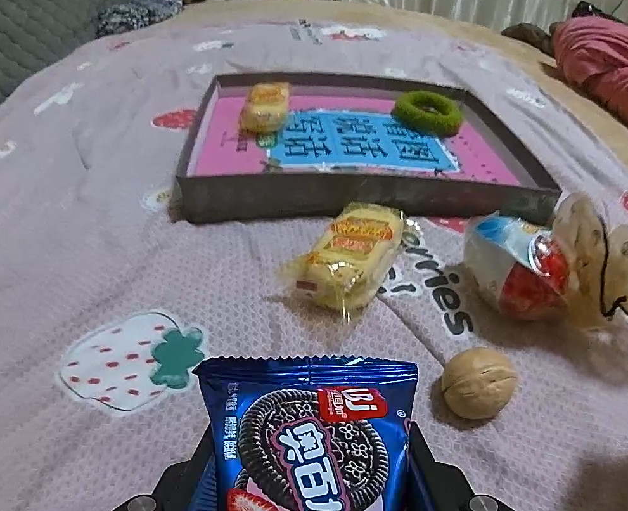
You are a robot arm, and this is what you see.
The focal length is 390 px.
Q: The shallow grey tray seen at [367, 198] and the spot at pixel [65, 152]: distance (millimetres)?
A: 301
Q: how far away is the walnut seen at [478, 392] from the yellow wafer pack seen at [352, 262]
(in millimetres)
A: 90
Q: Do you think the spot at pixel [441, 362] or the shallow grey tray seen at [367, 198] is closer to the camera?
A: spot at pixel [441, 362]
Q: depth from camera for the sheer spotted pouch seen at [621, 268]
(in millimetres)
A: 155
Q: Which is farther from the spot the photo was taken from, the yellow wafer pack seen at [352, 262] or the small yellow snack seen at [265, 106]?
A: small yellow snack
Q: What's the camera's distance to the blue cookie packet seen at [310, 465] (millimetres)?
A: 90
